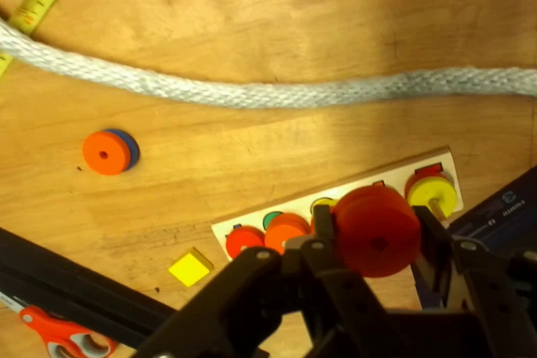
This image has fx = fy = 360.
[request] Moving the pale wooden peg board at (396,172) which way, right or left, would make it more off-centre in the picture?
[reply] right
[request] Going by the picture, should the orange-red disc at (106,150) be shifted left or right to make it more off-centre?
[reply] left
